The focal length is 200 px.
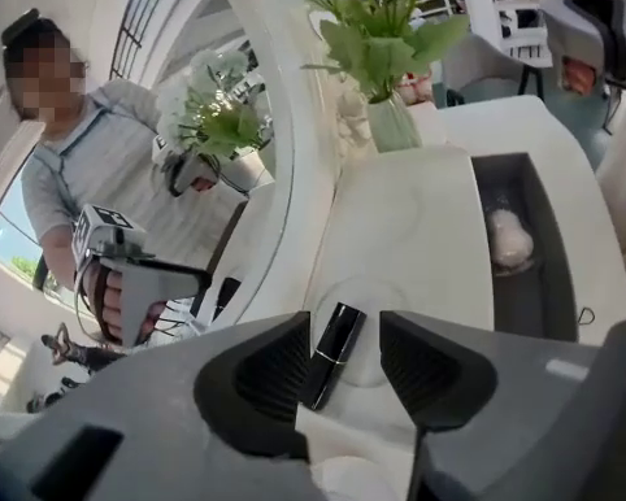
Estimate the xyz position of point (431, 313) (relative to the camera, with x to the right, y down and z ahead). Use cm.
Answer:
(7.9, 4.6, 11.9)

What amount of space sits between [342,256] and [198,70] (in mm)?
287

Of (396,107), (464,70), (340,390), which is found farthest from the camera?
(464,70)

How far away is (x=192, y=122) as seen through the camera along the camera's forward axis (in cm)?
21.7

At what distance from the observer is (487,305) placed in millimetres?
99

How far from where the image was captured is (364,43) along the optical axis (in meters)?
0.090

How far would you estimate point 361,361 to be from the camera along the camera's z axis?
13.2cm

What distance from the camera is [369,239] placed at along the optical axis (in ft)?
0.542

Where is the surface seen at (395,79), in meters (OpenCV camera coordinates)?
(0.073, -0.160, 0.131)

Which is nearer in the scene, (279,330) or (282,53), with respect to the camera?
(279,330)

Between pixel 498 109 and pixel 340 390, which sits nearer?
pixel 340 390

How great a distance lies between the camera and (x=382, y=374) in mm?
121

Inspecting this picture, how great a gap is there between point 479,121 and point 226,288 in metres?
0.586

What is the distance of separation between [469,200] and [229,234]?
37.4 cm

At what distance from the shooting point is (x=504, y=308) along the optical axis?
115mm

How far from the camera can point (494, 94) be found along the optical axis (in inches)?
21.54

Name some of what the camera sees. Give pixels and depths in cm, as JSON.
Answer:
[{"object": "white dressing table", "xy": [418, 229], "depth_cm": 14.4}, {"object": "black lipstick tube", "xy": [330, 358], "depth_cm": 12.4}, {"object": "pale puff", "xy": [507, 236], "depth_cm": 12.0}]

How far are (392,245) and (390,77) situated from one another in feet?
0.508
